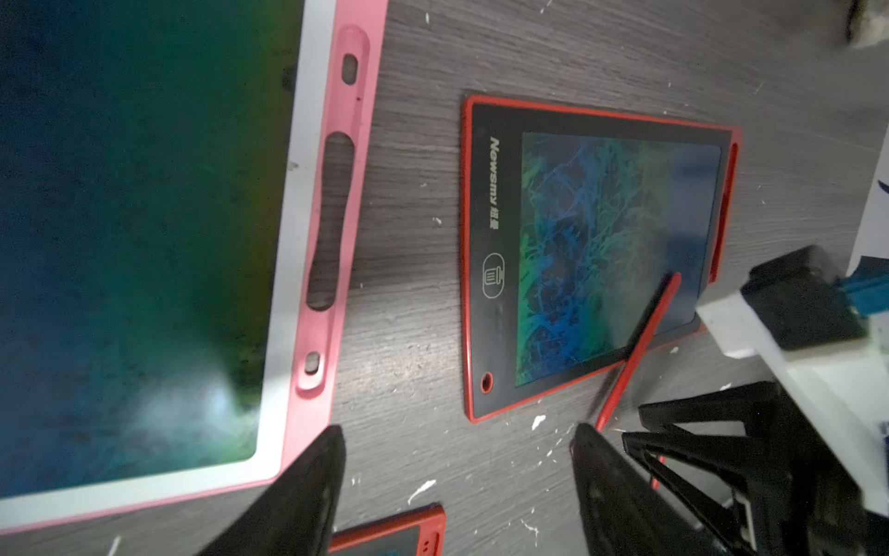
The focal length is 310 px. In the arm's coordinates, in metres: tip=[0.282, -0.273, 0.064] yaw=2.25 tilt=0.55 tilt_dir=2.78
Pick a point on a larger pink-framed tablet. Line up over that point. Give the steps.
Larger pink-framed tablet: at (288, 250)
Where the gripper would land: (398, 374)
Gap right in the image ≈ -0.038 m
Gap up in the image ≈ 0.054 m
Image right, in the arm's axes = (cos(yaw), sin(yaw)) = (cos(2.25), sin(2.25)) = (-0.628, 0.778)
Image up, in the arm's axes = (-sin(yaw), cos(yaw)) = (-0.778, -0.628)
Move = gap right · image right + gap up · image up = -0.038 · (-0.628, 0.778) + 0.054 · (-0.778, -0.628) = (-0.018, -0.063) m
New position = tip + move = (0.282, -0.273) + (-0.018, -0.063) = (0.264, -0.336) m
Length of the move = √((-0.018)² + (-0.063)²) = 0.066 m
Lined up before the move (within 0.02 m)? 0.066 ≥ 0.02, so no
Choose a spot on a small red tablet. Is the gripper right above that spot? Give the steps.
Small red tablet: at (481, 230)
Where the gripper would land: (398, 374)
Gap right in the image ≈ 0.039 m
Gap up in the image ≈ 0.057 m
Image right, in the arm's axes = (cos(yaw), sin(yaw)) = (cos(2.25), sin(2.25)) = (-0.628, 0.778)
Image up, in the arm's axes = (-sin(yaw), cos(yaw)) = (-0.778, -0.628)
Move = gap right · image right + gap up · image up = 0.039 · (-0.628, 0.778) + 0.057 · (-0.778, -0.628) = (-0.069, -0.005) m
New position = tip + move = (0.282, -0.273) + (-0.069, -0.005) = (0.213, -0.278) m
Length of the move = √((-0.069)² + (-0.005)²) = 0.069 m
Lined up (within 0.02 m)? 0.069 ≥ 0.02, so no
